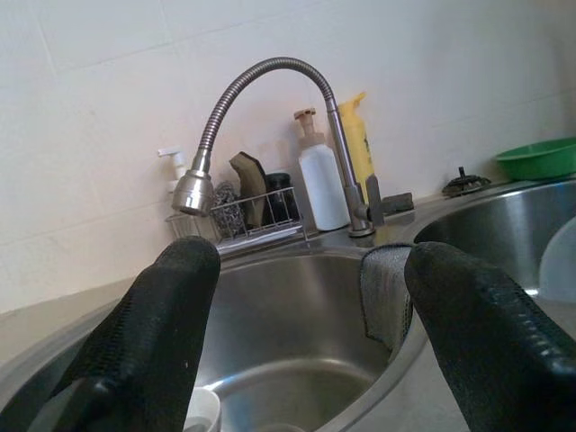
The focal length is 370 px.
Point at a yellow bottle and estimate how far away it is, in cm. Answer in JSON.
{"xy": [355, 128], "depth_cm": 57.8}
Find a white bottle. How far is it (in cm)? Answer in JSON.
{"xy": [319, 166], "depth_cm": 56.8}
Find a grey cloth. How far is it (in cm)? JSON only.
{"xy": [387, 306], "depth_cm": 36.4}
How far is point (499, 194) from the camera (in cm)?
55.2
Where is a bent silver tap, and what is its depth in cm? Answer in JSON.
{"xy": [193, 198], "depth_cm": 36.2}
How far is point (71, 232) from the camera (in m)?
0.61
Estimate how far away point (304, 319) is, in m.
0.52
